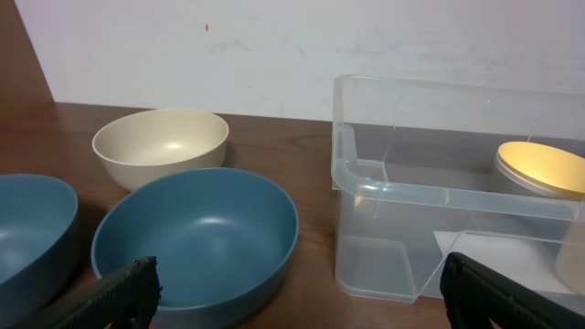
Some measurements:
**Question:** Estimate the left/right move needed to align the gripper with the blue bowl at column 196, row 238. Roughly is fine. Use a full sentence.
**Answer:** The lateral move that lines the hand up with the blue bowl at column 196, row 238 is 11 cm to the left.

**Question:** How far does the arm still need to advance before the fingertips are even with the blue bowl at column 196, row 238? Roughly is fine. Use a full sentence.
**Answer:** In the pointing direction, the distance still to close between the jaws and the blue bowl at column 196, row 238 is 18 cm.

